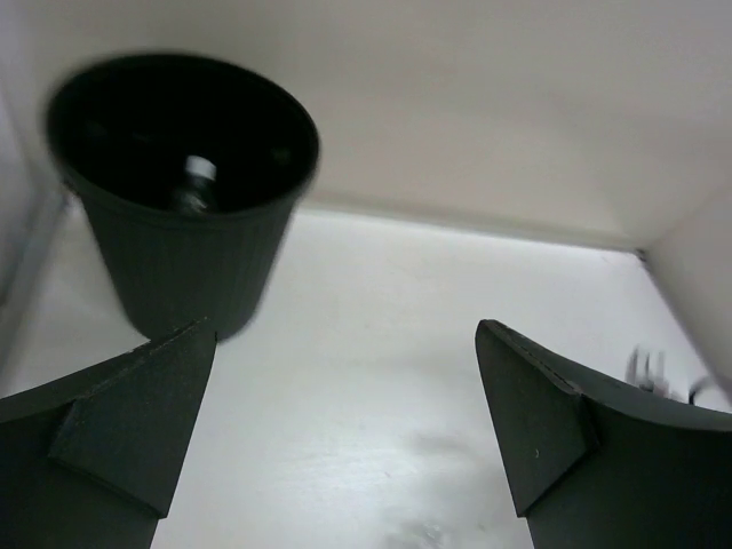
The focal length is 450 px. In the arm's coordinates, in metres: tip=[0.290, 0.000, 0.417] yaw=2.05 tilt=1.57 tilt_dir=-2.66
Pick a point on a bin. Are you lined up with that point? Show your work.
Bin: at (183, 240)
Going straight down, the gripper lands at: (246, 536)
Offset right in the picture ≈ -0.099 m
Offset up in the picture ≈ 0.173 m
Picture right, in the arm's axes = (cos(yaw), sin(yaw)) = (cos(2.05), sin(2.05)) = (-0.461, 0.887)
Picture up, in the arm's axes = (-sin(yaw), cos(yaw)) = (-0.887, -0.461)
Move = offset right · picture right + offset up · picture up = -0.099 · (-0.461, 0.887) + 0.173 · (-0.887, -0.461) = (-0.108, -0.168) m
Target = tip + move = (0.290, 0.000) + (-0.108, -0.168) = (0.182, -0.168) m
Length of the move = √((-0.108)² + (-0.168)²) = 0.200 m
Lined up (within 0.02 m)? 0.200 ≥ 0.02, so no
